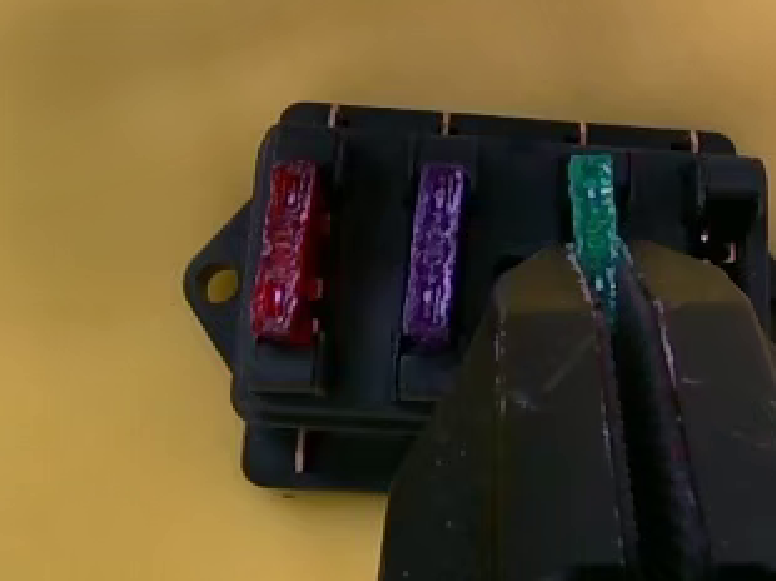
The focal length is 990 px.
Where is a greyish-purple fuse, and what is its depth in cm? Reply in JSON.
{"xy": [439, 251], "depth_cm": 11.6}
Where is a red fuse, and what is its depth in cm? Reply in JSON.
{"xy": [291, 251], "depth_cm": 11.3}
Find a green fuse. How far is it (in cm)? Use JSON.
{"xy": [587, 209], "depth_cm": 10.7}
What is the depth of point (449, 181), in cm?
11.8
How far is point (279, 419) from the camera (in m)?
0.115
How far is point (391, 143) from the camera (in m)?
0.124
